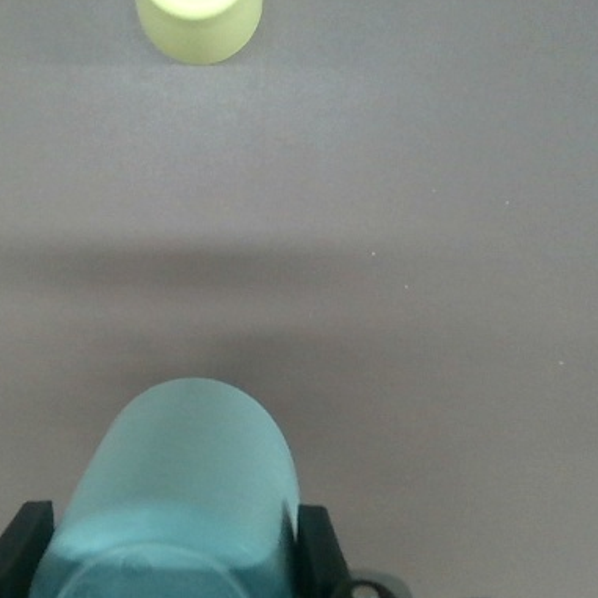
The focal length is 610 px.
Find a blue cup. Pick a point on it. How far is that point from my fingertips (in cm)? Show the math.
Where the fingertips would meet: pixel (179, 532), depth ≈ 16.4 cm
Blue cup: pixel (164, 587), depth ≈ 11.8 cm
Forward = object depth - fingertip depth = 11.8 - 16.4 = -4.6 cm
Right of the fingertips ≈ 0.0 cm
Down from the fingertips ≈ -0.6 cm
Straight-line distance = √(forward² + right² + down²) = √((-4.6)² + 0.0² + (-0.6)²) = 4.6 cm
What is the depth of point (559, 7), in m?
0.361
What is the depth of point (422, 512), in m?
0.445
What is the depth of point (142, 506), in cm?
12.6
